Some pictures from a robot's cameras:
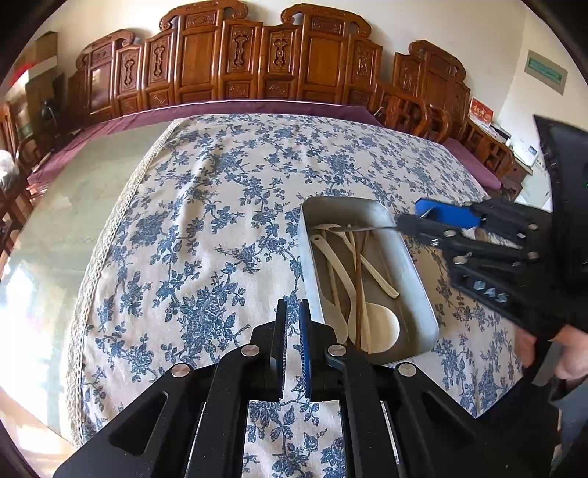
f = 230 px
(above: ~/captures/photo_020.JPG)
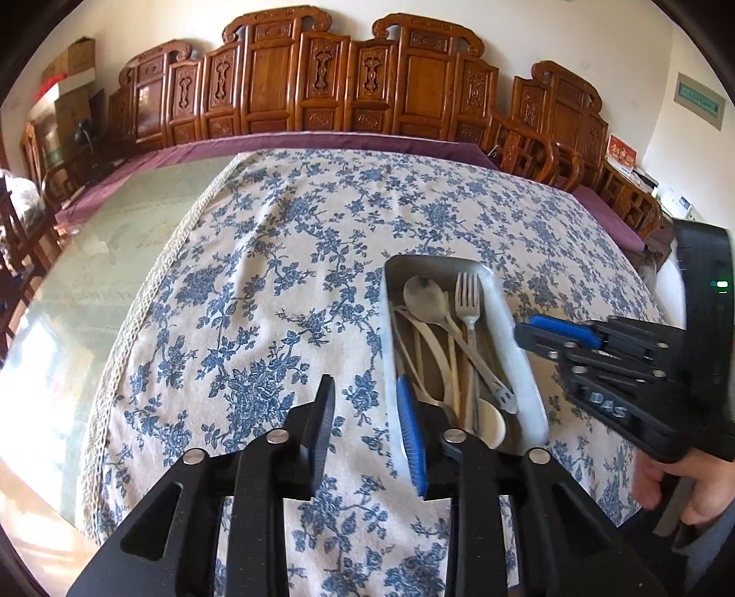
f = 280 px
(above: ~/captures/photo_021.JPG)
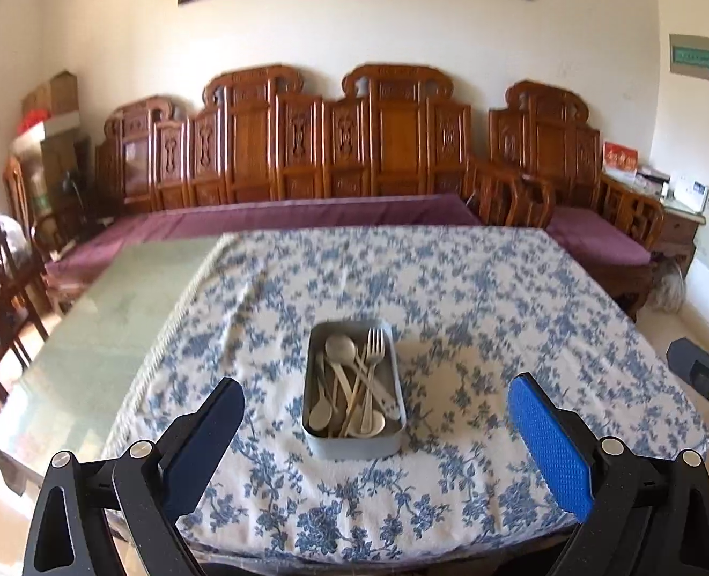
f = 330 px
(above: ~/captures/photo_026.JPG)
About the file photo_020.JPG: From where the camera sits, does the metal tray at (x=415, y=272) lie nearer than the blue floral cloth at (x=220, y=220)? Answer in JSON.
{"answer": true}
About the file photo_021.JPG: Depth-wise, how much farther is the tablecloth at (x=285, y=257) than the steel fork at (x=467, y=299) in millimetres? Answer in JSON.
{"answer_mm": 49}
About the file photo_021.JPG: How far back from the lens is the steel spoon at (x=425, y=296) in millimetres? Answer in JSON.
{"answer_mm": 276}
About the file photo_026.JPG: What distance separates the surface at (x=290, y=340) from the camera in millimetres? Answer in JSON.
{"answer_mm": 550}
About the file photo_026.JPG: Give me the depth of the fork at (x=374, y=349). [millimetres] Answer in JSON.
{"answer_mm": 500}
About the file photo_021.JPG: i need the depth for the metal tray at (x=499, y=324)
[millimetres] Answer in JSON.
{"answer_mm": 265}
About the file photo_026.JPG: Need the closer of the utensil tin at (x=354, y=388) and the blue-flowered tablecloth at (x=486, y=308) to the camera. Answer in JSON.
{"answer": "utensil tin"}
